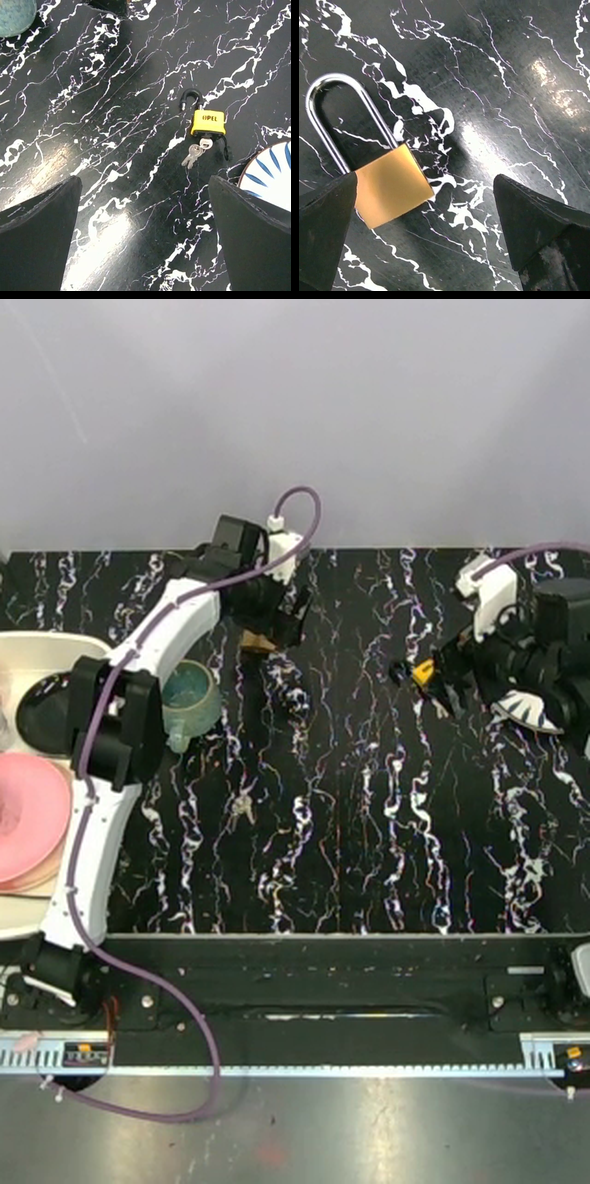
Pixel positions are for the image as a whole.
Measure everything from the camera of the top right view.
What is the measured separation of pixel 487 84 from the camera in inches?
7.24

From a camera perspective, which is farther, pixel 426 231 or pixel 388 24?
pixel 426 231

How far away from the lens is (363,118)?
175mm

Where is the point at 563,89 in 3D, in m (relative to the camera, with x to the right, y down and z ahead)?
(0.093, -0.044, 0.192)

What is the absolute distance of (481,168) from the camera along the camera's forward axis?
19.2 centimetres

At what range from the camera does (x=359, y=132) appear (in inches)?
6.94

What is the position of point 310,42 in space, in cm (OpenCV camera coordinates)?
(-9.7, -7.4, 16.4)

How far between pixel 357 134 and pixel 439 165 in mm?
68

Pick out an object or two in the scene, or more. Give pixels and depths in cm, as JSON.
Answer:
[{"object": "brass padlock", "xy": [393, 185], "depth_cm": 16.8}]

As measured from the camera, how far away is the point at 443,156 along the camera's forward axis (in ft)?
0.614

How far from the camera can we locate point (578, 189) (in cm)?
20.5

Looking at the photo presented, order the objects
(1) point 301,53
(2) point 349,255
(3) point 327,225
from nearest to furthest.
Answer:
1. (3) point 327,225
2. (1) point 301,53
3. (2) point 349,255

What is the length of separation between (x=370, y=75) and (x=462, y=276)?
18.3 cm

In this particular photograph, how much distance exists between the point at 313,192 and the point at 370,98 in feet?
0.301

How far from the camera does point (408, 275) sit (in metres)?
0.197

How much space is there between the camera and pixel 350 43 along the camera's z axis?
0.167m
